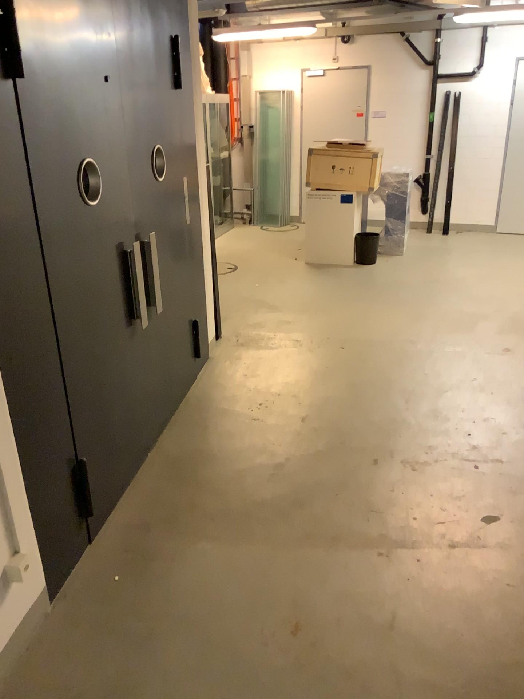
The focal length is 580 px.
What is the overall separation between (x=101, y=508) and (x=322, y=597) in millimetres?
1105

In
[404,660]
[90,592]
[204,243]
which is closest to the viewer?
[404,660]

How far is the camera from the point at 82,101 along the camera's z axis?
2365 mm

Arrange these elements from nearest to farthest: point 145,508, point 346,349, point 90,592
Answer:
point 90,592 → point 145,508 → point 346,349

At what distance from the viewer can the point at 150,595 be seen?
7.71 feet

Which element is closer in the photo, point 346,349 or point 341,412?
point 341,412

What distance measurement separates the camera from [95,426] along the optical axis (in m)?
2.63

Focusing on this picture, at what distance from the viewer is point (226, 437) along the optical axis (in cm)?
349

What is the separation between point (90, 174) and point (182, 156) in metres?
1.49

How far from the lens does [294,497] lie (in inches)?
116

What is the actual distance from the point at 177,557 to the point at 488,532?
1411 mm

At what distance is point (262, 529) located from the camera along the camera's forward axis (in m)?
2.71

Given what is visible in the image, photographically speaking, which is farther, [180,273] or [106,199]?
[180,273]

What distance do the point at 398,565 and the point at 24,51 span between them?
7.98 ft

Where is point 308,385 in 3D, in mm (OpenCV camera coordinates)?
(336, 305, 4098)

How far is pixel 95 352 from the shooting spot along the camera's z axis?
2.62m

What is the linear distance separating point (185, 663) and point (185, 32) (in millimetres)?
3558

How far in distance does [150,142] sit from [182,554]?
2.14m

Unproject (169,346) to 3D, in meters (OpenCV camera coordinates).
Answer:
(-0.59, 0.03, 3.71)

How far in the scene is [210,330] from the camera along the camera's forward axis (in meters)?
4.46

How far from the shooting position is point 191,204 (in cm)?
400

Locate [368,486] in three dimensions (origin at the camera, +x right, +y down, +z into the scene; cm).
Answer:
(56, 74, 300)

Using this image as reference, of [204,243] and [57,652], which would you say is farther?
[204,243]
